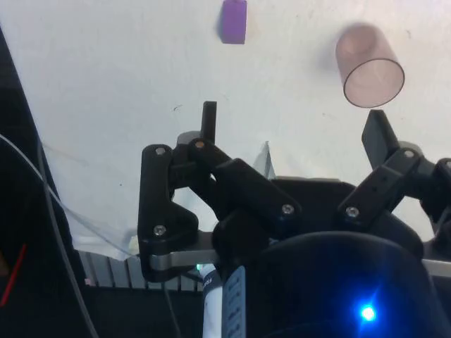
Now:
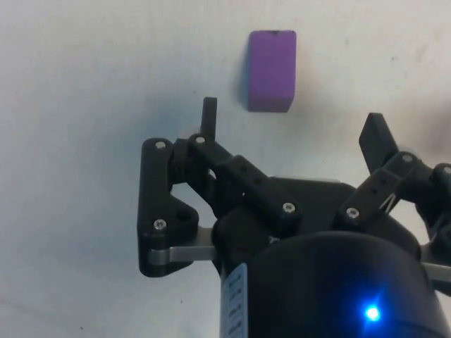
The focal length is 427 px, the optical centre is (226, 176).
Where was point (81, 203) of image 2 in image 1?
[127, 99]
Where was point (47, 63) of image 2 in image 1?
[116, 16]
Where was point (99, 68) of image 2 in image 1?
[144, 19]
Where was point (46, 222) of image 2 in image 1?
[106, 111]
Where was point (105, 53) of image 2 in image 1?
[147, 11]
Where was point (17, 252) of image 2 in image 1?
[87, 130]
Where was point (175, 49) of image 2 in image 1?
[184, 10]
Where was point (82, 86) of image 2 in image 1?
[133, 29]
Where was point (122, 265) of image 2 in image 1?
[148, 140]
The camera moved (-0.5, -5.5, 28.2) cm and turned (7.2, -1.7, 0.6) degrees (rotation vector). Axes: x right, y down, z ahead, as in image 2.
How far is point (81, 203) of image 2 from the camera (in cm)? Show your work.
Match in image 1: (127, 99)
Lens distortion: small
With the camera's turn undone = (127, 99) rotated by (-7.2, 1.7, -0.6) degrees = (141, 155)
Disparity in x = 141 − 81 = 60 px
Pixels from centre = 141 − 226 = -85 px
Depth = (focal length × move right − pixels from centre × move ahead) / disparity = (427 × (-0.5) − (-85) × 28.2) / 60 = (-213.5 − (-2397)) / 60 = 2183.5 / 60 = 36.4 cm
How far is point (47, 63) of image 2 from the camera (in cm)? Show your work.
Match in image 1: (116, 16)
Lens distortion: small
With the camera's turn undone = (116, 16) rotated by (-7.2, 1.7, -0.6) degrees = (132, 77)
Disparity in x = 132 − 47 = 85 px
Pixels from centre = 132 − 226 = -94 px
Depth = (focal length × move right − pixels from centre × move ahead) / disparity = (427 × (-0.5) − (-94) × 28.2) / 85 = (-213.5 − (-2650.8)) / 85 = 2437.3 / 85 = 28.7 cm
